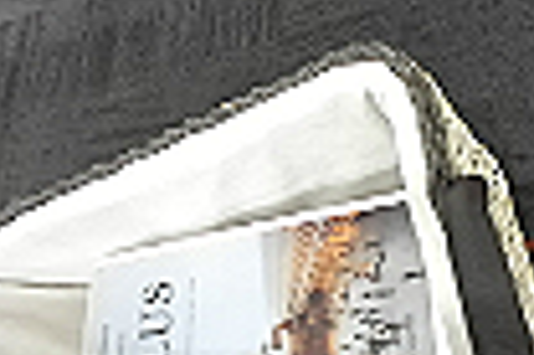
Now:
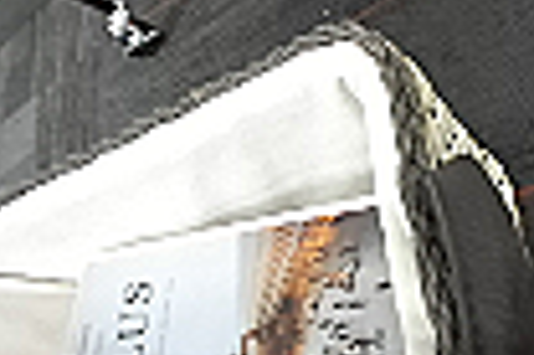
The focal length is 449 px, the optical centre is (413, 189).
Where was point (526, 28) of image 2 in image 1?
[528, 15]
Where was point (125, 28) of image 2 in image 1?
out of view
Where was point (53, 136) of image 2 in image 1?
out of view
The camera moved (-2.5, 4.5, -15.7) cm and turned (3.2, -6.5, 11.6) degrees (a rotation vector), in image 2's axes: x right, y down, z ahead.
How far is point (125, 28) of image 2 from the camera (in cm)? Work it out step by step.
Same point in image 1: out of view, so can't triangulate
Estimated depth ~ 85.1 cm
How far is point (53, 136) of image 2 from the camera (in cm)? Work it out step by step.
Same point in image 1: out of view, so can't triangulate
Estimated depth ~ 107.3 cm
